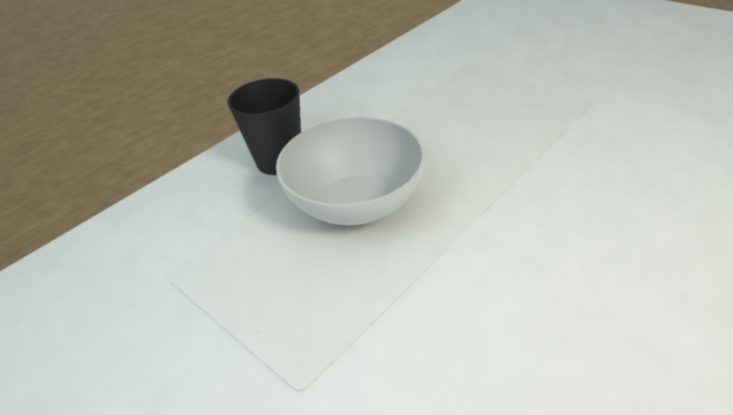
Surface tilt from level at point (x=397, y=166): 48 degrees
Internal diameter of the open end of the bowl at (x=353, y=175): 16.3 cm
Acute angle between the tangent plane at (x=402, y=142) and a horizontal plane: 71 degrees
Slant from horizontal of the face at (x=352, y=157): 47 degrees
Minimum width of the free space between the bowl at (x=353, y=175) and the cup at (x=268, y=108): 1.7 cm
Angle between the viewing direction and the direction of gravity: 49 degrees
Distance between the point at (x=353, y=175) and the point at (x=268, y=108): 15.1 cm
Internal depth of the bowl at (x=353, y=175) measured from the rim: 6.1 cm
